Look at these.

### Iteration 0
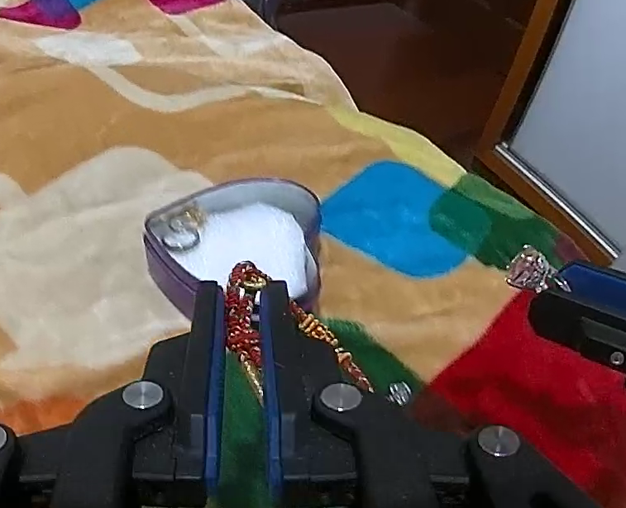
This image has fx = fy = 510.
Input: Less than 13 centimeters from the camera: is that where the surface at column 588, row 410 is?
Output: No
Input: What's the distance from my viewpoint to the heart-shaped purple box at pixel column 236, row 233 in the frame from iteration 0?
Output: Roughly 27.8 centimeters

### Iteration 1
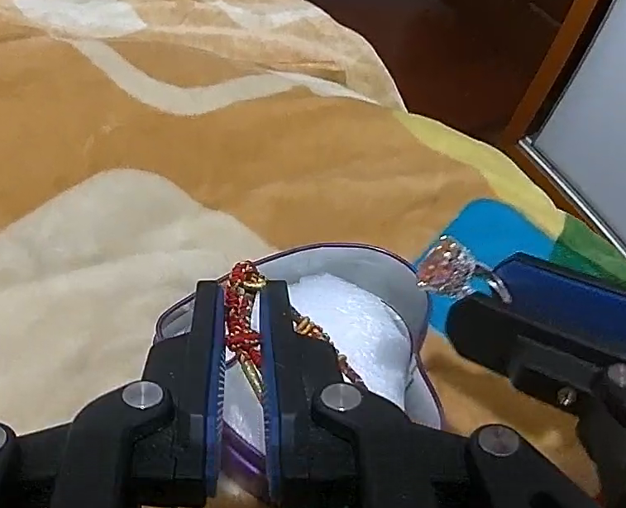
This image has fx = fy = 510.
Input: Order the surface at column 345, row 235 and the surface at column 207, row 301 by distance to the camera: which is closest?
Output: The surface at column 207, row 301
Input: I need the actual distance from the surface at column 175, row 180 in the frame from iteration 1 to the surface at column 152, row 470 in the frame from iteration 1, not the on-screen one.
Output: Roughly 17.6 centimeters
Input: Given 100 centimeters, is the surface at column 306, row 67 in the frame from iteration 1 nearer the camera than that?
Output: Yes
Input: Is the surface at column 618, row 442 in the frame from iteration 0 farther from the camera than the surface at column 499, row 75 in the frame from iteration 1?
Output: No
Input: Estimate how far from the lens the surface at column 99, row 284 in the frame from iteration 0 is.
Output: Roughly 26.3 centimeters
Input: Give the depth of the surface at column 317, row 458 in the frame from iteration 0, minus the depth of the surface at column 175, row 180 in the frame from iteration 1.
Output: -15.4 centimeters
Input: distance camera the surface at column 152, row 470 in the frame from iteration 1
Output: Roughly 7.0 centimeters
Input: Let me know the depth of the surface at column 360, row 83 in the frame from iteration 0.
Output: Roughly 158.8 centimeters
